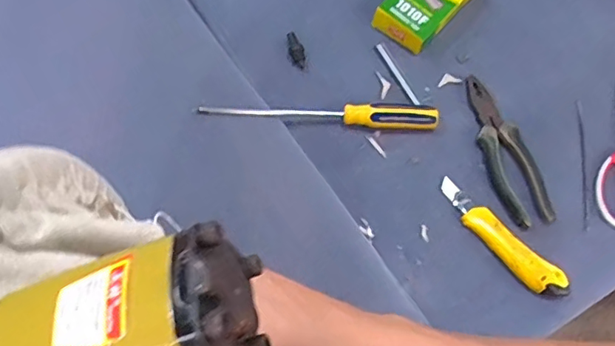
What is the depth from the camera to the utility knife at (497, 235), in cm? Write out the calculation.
Edges: (440, 188), (567, 294)
Physical size across the view ≈ 19.0 cm
Size in the image = √((567 - 440)² + (294 - 188)²) = 165 px
Focal length ≈ 550 px
Distance = focal length · physical size / size in the image = 550 · 19.0 / 165 = 63.3 cm
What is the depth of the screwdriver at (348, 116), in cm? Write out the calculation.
Edges: (199, 113), (439, 113)
Physical size across the view ≈ 29.4 cm
Size in the image = 439 - 199 = 240 px
Distance = focal length · physical size / size in the image = 550 · 29.4 / 240 = 67.4 cm
